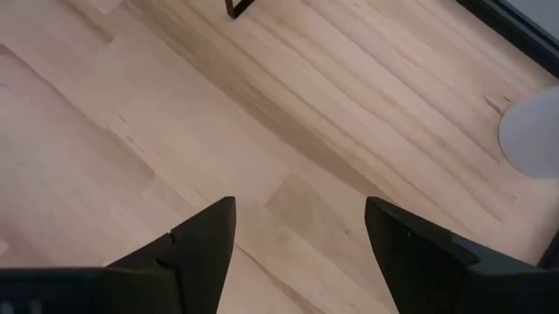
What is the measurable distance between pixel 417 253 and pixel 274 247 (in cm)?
22.6

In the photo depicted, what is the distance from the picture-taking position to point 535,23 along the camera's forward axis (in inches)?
13.04

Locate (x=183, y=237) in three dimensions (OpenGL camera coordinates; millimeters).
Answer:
(-23, -20, -71)

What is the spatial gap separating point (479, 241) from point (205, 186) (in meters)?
0.299

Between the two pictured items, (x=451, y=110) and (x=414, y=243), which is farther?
(x=451, y=110)

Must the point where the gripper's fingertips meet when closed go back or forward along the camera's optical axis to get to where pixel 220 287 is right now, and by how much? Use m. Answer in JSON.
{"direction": "back", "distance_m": 0.023}

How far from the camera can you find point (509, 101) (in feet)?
1.092

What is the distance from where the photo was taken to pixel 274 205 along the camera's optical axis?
0.966 ft

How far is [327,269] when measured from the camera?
11.36 inches

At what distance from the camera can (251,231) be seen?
289 millimetres

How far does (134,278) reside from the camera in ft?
0.140

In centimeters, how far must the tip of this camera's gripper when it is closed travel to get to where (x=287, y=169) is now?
19.2

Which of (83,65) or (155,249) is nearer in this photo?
(155,249)

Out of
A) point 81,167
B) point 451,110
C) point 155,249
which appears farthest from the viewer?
point 451,110

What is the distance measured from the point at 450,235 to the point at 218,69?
289 mm

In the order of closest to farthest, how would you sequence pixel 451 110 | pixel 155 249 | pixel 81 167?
pixel 155 249
pixel 81 167
pixel 451 110

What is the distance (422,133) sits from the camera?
31.9cm

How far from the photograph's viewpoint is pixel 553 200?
0.318 m

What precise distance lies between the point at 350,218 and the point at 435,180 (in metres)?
0.105

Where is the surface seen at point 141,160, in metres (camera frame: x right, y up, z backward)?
(-0.140, -0.002, -0.292)

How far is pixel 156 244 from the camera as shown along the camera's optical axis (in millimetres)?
68

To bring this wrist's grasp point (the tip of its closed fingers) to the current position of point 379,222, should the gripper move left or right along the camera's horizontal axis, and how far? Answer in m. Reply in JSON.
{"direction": "right", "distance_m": 0.024}

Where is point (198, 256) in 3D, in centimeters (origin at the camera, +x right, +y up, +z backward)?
(-1.9, -2.3, -6.8)

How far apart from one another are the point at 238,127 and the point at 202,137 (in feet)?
0.128

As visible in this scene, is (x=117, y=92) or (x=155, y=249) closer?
(x=155, y=249)

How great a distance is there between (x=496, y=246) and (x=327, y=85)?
0.255 meters

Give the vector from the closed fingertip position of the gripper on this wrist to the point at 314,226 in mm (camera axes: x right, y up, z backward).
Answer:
(28, -52, -185)
